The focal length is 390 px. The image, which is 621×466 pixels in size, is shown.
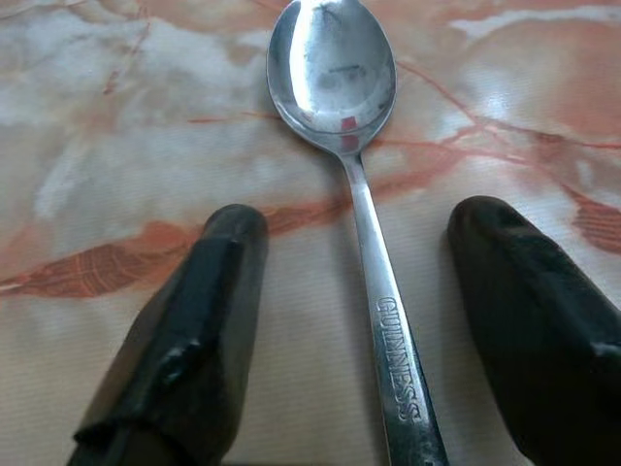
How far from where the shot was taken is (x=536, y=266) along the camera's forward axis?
0.069 meters

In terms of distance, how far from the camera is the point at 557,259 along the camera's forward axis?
69 millimetres

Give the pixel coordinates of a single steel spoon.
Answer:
[364, 194]
